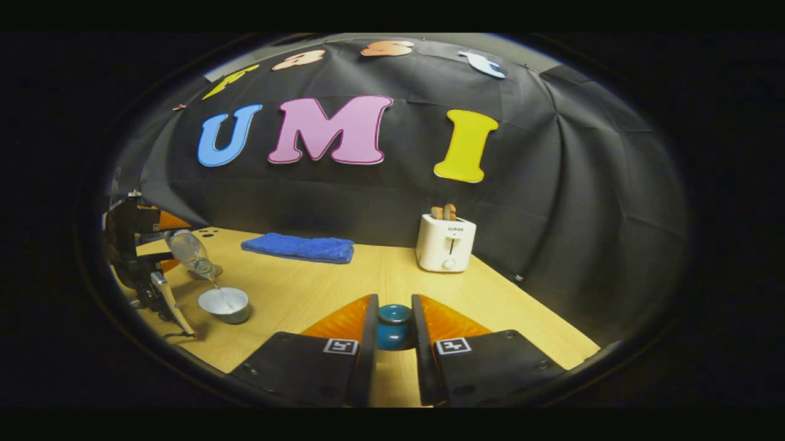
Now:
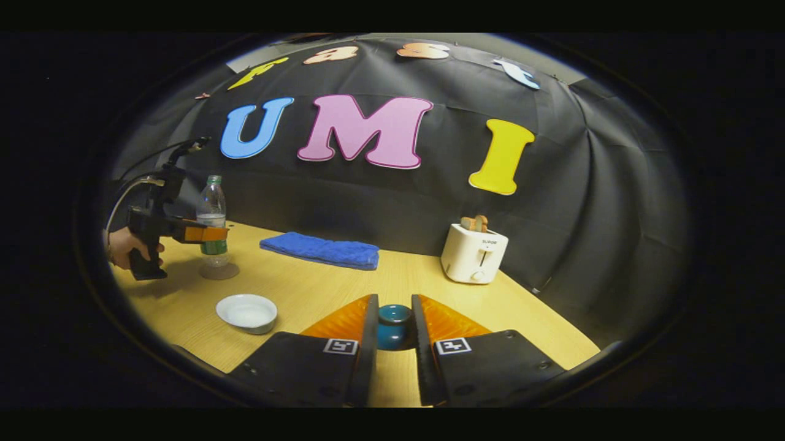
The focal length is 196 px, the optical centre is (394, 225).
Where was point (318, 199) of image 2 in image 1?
[291, 201]
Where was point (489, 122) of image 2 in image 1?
[450, 113]
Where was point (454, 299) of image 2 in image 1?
[428, 289]
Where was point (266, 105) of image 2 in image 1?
[237, 113]
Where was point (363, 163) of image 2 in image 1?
[329, 162]
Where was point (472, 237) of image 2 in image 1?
[438, 226]
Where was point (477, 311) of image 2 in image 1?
[447, 296]
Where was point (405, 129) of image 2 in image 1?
[367, 126]
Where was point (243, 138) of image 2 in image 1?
[217, 146]
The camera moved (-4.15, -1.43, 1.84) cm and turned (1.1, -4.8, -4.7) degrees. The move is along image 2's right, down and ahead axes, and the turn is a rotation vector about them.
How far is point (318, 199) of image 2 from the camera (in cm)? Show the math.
Same point in image 1: (291, 201)
Lens distortion: too large to triangulate
Depth by eye ≈ 61.6 cm
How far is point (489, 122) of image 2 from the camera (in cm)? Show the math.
Same point in image 1: (450, 113)
Lens distortion: too large to triangulate
Depth by eye ≈ 50.6 cm
